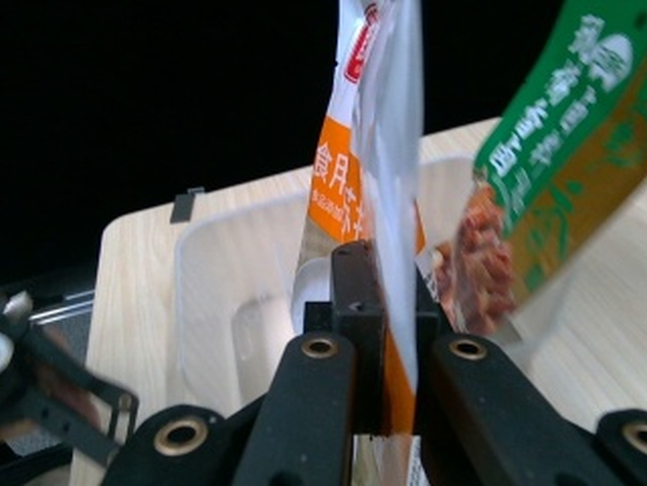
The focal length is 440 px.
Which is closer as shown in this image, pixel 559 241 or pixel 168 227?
pixel 559 241

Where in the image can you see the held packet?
(381, 152)

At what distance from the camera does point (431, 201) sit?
1.180 feet

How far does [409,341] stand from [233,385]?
0.923 feet

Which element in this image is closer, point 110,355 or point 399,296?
point 399,296

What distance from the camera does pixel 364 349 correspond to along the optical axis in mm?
79

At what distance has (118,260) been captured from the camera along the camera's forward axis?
1.423 ft

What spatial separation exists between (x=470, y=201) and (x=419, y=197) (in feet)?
0.149

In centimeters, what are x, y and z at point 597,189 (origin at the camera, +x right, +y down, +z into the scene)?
(12.0, -2.4, 19.2)

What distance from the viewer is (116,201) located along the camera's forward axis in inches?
40.09

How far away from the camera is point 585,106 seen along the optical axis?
213 millimetres

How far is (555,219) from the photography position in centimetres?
21.4

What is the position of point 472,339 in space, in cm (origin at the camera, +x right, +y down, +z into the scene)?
(2.5, 1.6, 7.3)

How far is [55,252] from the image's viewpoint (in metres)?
1.088

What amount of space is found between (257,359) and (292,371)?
0.942 feet

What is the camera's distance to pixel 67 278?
1213mm

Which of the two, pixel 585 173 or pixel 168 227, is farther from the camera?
pixel 168 227
